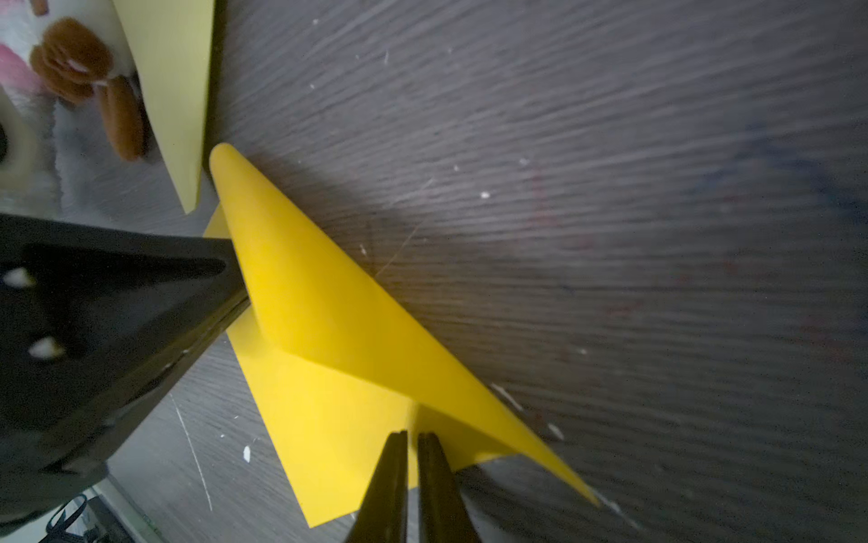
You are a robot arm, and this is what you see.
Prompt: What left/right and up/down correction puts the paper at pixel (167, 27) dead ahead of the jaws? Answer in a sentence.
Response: You'd go 0.114 meters left and 0.120 meters up.

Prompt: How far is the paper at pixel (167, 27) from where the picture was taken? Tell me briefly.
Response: About 0.136 meters from the camera.

